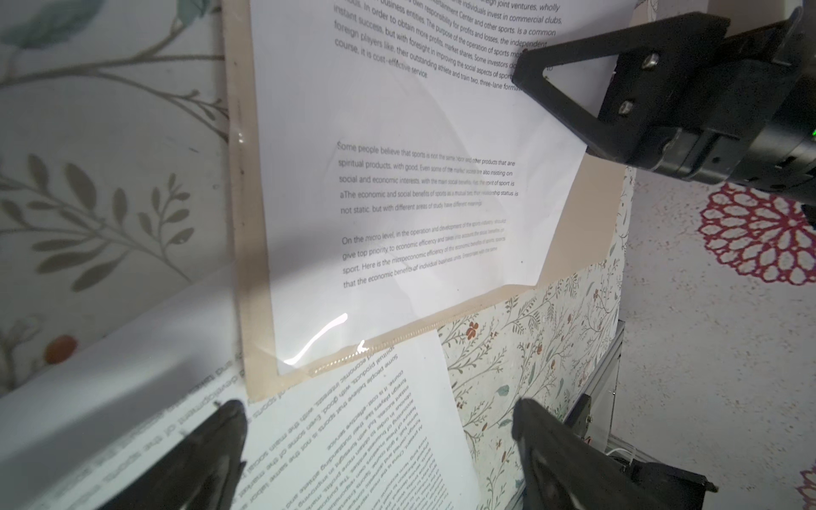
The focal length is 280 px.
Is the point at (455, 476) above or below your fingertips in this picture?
In the picture, the point at (455, 476) is below the fingertips.

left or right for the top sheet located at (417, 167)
Right, no doubt.

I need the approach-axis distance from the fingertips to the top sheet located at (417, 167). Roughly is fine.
Roughly 9cm ahead of the tips.

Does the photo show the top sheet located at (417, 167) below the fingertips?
No.

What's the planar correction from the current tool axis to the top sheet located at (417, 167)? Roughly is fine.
It's 2cm right and 6cm up.

